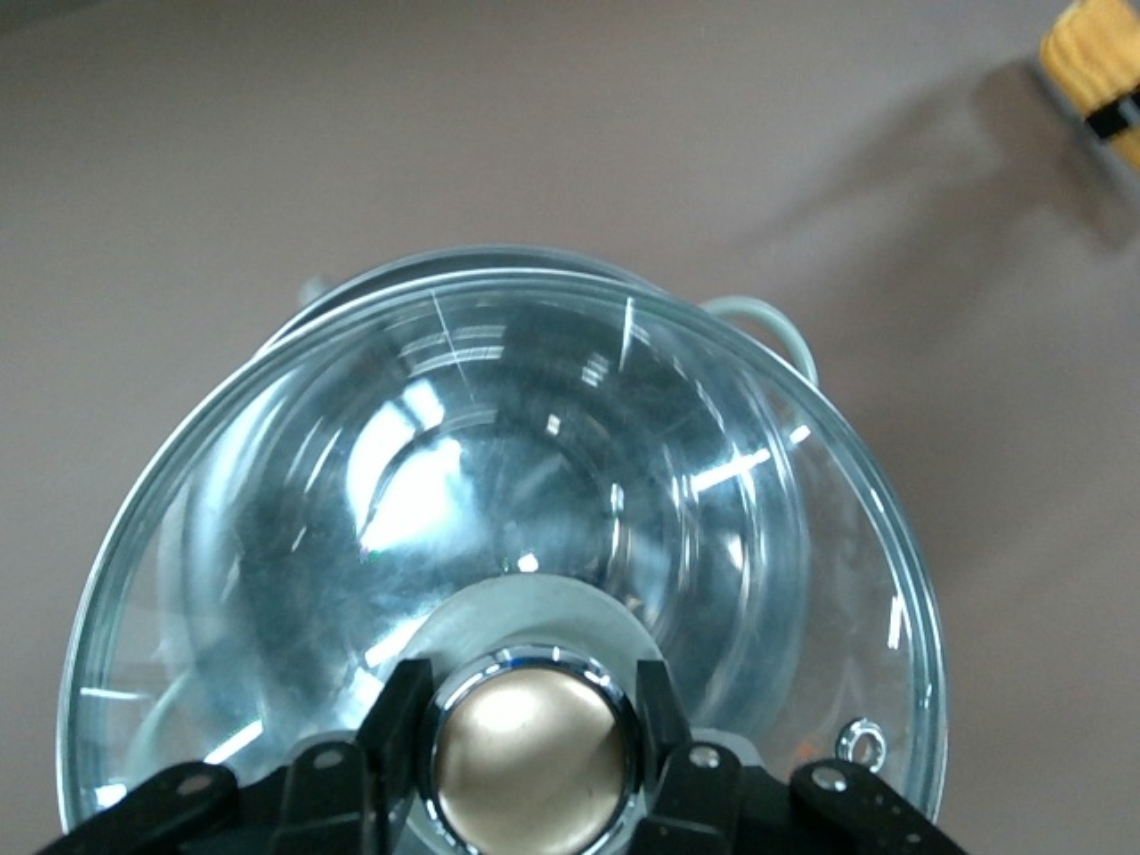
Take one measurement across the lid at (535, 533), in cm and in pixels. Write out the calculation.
Real span ~ 22.4 cm
Edge pixels: (108, 539), (908, 529)
Span in pixels = sqrt((908 - 108)**2 + (539 - 529)**2) = 800 px
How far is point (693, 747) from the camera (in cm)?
11.7
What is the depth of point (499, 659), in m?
0.142
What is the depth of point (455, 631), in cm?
16.1
